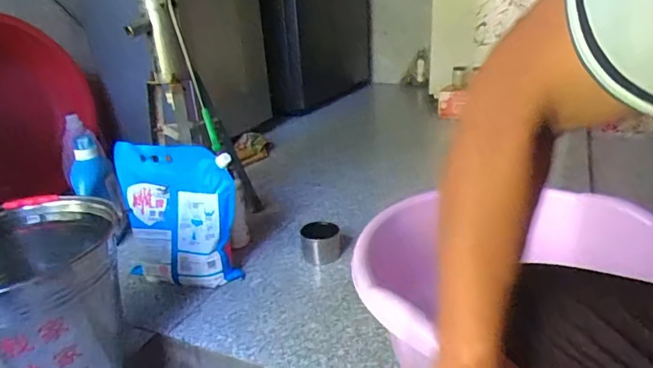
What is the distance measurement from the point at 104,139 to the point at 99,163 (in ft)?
3.041

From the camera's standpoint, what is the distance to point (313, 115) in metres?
2.529

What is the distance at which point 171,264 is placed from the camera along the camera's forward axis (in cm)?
108.5

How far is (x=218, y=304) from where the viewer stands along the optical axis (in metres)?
1.041

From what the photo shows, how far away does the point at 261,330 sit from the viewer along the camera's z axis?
955 millimetres

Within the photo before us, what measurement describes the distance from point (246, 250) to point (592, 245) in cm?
77.7

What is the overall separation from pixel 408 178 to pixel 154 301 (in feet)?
3.078

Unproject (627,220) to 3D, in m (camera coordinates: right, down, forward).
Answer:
(0.602, 0.073, 0.962)

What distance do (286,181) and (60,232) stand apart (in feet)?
2.564

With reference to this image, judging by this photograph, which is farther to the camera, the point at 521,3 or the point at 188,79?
the point at 521,3

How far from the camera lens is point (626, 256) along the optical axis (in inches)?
38.62

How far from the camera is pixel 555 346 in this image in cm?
36.4

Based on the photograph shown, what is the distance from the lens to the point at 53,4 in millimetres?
1671

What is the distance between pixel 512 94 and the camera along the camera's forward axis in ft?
0.977

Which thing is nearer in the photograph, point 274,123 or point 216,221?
point 216,221

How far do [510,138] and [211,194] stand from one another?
80.4cm

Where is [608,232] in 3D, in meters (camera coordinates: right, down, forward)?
(0.568, 0.097, 0.970)

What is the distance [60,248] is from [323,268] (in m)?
0.547

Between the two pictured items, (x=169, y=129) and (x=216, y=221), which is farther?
(x=169, y=129)

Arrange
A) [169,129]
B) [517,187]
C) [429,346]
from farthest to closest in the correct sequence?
[169,129] → [429,346] → [517,187]

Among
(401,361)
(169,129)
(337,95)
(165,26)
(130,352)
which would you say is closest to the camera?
(401,361)

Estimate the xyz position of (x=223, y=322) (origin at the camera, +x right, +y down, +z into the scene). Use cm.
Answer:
(-21.0, 28.2, 98.3)

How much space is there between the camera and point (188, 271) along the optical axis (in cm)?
107.4
